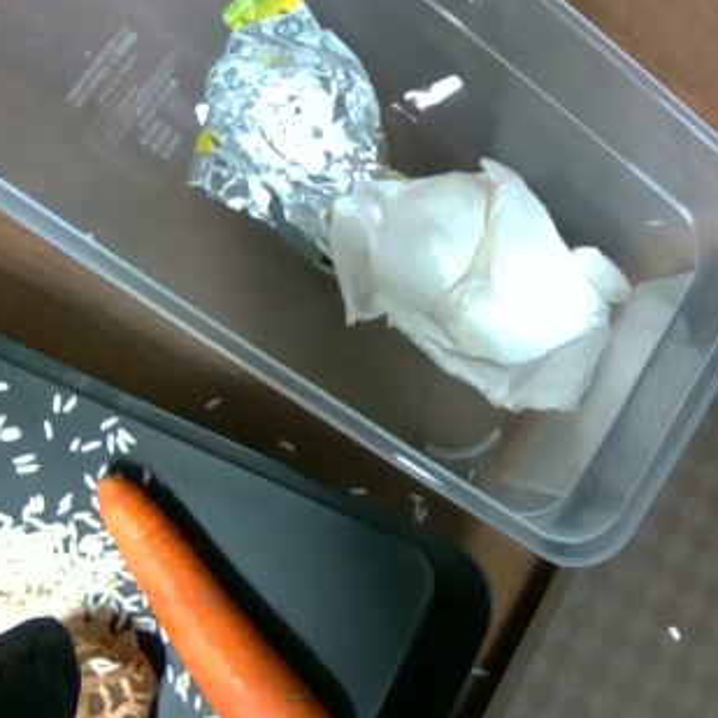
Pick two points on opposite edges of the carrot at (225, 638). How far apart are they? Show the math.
Actual size ~ 2.5 cm
Edge pixels: (188, 667), (249, 621)
Size in the image = sqrt((249 - 188)**2 + (667 - 621)**2) = 76 px
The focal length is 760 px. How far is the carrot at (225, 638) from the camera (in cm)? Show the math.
Depth = focal length * actual size / size in the image = 760 * 2.5 / 76 = 25.0 cm
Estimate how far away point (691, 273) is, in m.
0.257
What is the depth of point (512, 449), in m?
0.301
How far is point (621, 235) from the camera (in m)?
0.283
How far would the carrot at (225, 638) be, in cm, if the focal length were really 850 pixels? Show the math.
Depth = focal length * actual size / size in the image = 850 * 2.5 / 76 = 28.0 cm
